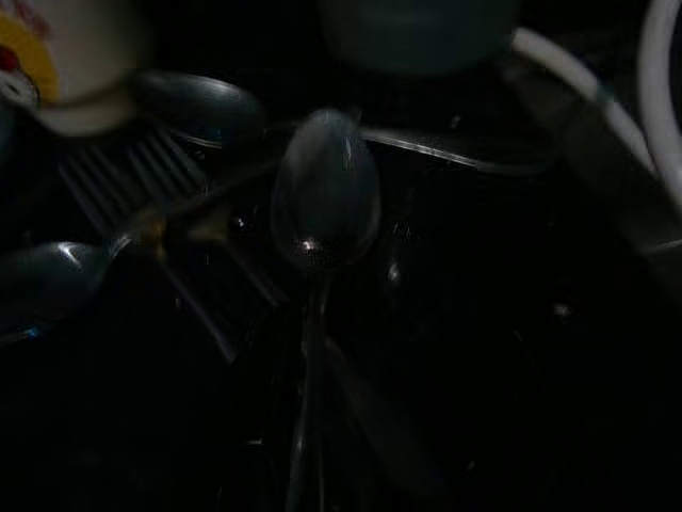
**Question:** Where in the image do you see a spoon, and how far from the camera (in inches)?
**Answer:** (323, 202), 5.4in

**Question:** Locate any cup and estimate the distance from the camera (inches).
**Answer:** (59, 54), 6.9in

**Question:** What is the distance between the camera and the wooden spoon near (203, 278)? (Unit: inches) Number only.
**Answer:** no wooden spoon visible

